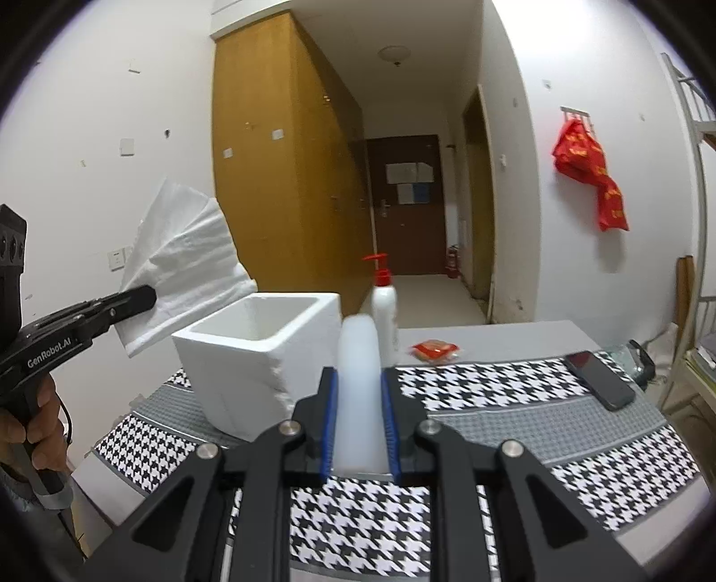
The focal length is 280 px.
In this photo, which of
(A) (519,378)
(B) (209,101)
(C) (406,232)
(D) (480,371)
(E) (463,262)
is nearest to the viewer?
(A) (519,378)

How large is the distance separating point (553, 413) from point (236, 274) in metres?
0.426

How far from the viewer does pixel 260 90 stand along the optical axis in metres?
1.196

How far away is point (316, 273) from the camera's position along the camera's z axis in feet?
5.524

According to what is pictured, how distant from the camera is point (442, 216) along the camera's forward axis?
3626 millimetres

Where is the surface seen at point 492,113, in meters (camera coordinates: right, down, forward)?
(0.952, -1.359, 1.423)

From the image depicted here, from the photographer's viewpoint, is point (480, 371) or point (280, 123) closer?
point (480, 371)

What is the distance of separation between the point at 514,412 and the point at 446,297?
279.0 centimetres

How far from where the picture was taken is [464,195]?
2.881m

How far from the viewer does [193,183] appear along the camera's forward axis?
1.277m

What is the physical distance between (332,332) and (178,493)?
321 millimetres

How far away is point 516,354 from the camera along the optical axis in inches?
18.09

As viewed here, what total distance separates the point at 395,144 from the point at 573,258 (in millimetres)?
3107

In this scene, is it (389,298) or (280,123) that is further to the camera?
(280,123)

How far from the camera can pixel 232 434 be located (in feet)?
1.085

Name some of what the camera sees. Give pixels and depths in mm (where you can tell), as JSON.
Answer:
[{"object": "white pump bottle", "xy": [385, 304], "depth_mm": 443}, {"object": "red packet", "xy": [436, 349], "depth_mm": 478}, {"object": "houndstooth cloth", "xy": [492, 389], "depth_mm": 380}, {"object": "dark phone", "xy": [599, 380]}]

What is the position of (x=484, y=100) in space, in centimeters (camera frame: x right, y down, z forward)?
(96.4, -155.5, 149.5)

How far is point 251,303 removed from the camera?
42.9 cm
